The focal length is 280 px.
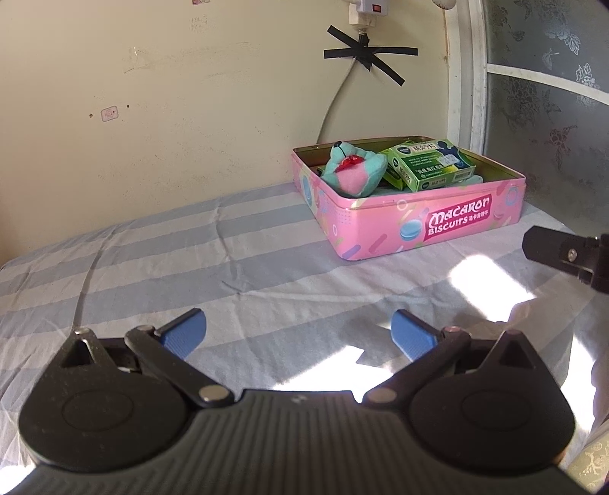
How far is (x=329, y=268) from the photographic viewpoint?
29.3 cm

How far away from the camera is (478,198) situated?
286 millimetres

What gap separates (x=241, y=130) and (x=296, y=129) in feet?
0.343

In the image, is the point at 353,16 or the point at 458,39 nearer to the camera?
the point at 353,16

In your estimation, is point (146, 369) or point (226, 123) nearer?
point (146, 369)

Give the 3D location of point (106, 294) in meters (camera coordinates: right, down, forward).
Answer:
(-0.235, 0.060, 0.288)

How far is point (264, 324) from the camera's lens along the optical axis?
0.236 metres

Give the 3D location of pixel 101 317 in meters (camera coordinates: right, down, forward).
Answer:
(-0.217, 0.080, 0.253)

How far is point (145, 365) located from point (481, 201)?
35.7cm

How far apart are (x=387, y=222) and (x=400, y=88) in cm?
41.8

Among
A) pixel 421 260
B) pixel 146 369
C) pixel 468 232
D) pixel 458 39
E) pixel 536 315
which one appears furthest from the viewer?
pixel 458 39

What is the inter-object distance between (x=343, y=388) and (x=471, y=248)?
0.227 meters

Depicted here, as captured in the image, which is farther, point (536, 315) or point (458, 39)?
point (458, 39)

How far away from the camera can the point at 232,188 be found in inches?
20.82

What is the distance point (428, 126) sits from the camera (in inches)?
23.06

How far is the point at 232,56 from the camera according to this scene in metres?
0.402

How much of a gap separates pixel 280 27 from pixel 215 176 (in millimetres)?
307

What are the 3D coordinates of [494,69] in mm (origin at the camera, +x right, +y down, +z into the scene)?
(450, -401, 434)

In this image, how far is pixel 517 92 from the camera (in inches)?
15.99

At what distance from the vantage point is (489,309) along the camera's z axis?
0.210 metres

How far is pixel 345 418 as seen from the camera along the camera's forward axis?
0.052 m

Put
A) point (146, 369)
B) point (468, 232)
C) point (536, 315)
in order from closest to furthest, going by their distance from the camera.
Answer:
point (146, 369) → point (536, 315) → point (468, 232)

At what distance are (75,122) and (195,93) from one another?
23.6 centimetres
